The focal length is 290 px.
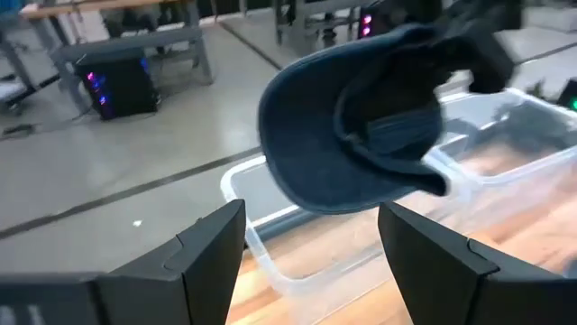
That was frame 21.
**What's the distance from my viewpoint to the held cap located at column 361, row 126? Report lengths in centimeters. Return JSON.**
{"result_cm": 28}

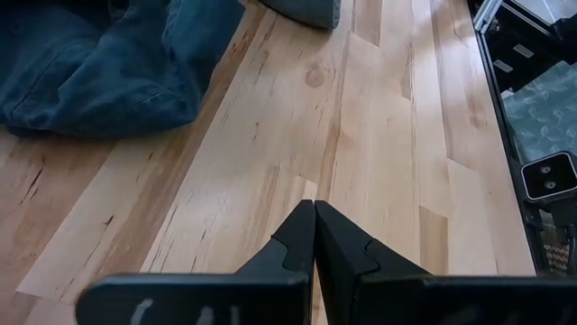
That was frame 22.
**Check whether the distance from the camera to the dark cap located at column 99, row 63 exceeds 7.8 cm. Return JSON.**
{"result": true}

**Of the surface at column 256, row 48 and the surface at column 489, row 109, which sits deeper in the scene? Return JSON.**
{"result": "surface at column 489, row 109"}

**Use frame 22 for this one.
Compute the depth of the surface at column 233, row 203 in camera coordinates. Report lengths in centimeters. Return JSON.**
{"result_cm": 19}

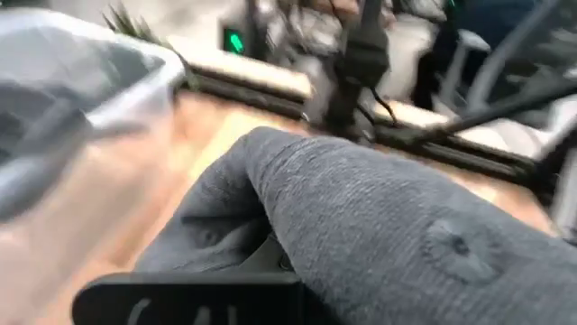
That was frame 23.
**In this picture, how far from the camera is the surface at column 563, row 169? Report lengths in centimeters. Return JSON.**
{"result_cm": 49}

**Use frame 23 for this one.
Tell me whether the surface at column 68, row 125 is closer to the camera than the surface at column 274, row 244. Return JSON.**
{"result": false}

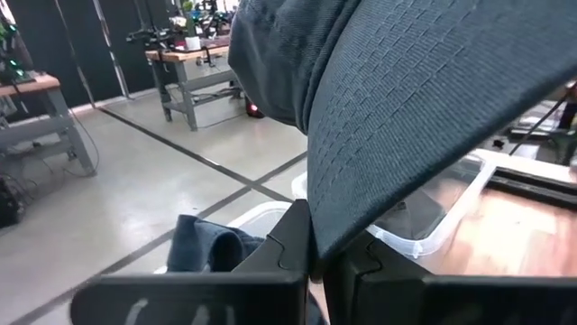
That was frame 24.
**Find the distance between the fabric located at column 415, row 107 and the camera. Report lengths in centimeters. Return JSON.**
{"result_cm": 7}

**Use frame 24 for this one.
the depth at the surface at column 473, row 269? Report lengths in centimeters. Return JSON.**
{"result_cm": 45}

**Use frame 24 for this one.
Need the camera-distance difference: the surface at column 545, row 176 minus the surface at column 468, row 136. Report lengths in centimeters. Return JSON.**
{"result_cm": 58}

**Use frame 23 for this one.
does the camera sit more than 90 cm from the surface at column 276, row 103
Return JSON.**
{"result": false}

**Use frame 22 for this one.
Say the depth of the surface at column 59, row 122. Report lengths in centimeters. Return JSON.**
{"result_cm": 14}

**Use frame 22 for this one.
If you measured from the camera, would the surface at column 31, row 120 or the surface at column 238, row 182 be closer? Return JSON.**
{"result": "surface at column 31, row 120"}

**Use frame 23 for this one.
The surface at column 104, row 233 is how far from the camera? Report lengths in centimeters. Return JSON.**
{"result_cm": 30}

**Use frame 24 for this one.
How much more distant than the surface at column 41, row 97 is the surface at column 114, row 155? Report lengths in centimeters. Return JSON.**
{"result_cm": 64}

